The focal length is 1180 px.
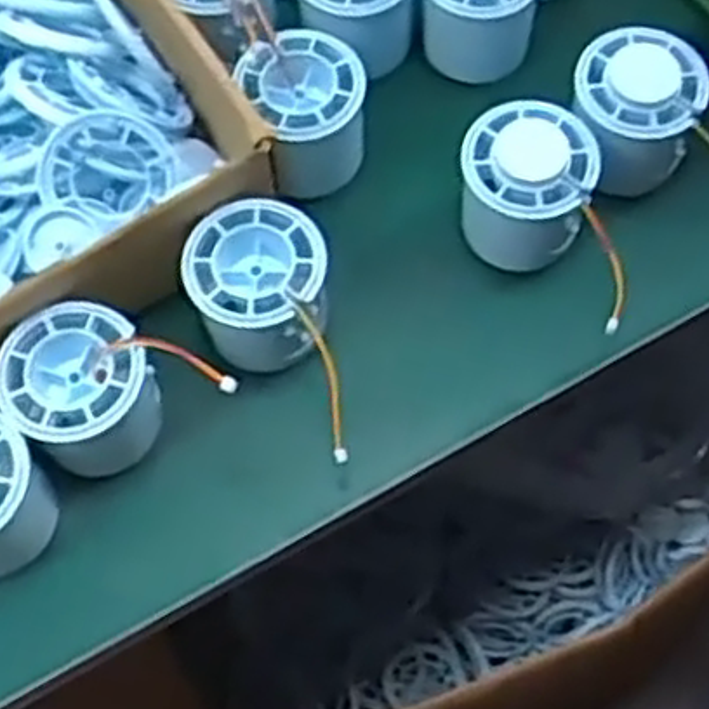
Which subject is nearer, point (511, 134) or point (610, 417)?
point (511, 134)

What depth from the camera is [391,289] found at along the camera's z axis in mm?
514

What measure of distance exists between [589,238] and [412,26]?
12.7 cm

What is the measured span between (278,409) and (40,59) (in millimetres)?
182

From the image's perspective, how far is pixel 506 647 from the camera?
0.864 meters

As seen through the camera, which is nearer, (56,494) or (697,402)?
(56,494)

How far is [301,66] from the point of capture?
50.7 centimetres

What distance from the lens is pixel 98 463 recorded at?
48.7cm

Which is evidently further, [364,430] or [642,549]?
[642,549]

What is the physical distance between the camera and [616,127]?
482 millimetres

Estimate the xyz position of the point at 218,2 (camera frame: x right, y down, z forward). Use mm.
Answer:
(-60, -154, 514)

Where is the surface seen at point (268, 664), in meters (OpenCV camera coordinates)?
(-0.061, 0.222, 0.856)

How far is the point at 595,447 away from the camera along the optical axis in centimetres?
72.8

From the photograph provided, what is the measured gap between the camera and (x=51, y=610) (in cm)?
49.2

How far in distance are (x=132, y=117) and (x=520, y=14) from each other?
0.173 metres

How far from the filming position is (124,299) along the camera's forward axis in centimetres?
47.5

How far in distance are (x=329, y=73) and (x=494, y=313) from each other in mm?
126

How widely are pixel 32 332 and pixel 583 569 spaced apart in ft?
1.722

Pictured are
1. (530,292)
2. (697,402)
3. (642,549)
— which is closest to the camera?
(530,292)

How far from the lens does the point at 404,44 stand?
1.752 feet

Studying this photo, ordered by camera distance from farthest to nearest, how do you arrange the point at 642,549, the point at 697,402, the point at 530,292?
1. the point at 642,549
2. the point at 697,402
3. the point at 530,292

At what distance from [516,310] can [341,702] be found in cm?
44.9

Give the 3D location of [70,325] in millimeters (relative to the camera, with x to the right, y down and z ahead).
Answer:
(-108, -11, 454)
